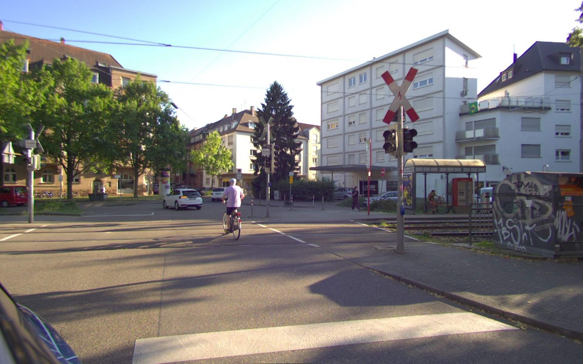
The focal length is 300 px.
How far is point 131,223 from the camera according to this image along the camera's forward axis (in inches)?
492

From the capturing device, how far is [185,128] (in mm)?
74451

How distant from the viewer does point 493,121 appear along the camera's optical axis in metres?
34.6

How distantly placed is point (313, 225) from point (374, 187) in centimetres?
2794

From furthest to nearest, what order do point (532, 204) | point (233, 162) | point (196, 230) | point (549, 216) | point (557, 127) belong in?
point (233, 162) → point (557, 127) → point (196, 230) → point (532, 204) → point (549, 216)

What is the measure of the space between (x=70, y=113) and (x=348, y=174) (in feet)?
119

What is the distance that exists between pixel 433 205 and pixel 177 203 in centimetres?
1596

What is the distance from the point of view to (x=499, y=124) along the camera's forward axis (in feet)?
112

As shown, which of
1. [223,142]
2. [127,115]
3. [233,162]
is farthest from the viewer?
[223,142]

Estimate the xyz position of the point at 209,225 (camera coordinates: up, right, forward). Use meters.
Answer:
(-1.65, -2.91, 11.41)

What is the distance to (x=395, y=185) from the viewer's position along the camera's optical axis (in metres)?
40.6

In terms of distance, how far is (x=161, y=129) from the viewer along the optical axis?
34874 millimetres

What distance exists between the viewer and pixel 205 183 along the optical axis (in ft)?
236

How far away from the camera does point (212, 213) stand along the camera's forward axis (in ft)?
59.5

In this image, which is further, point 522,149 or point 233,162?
point 233,162

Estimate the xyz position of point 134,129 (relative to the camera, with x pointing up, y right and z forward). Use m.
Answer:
(5.23, -15.80, 31.39)

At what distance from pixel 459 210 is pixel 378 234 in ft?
31.6

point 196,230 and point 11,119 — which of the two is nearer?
point 196,230

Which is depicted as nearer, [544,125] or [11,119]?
[11,119]

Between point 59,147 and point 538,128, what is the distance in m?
51.2

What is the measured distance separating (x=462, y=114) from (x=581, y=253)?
3560 cm

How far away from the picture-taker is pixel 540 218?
21.2 ft

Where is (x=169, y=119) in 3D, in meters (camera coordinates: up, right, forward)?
(7.20, -14.12, 36.40)
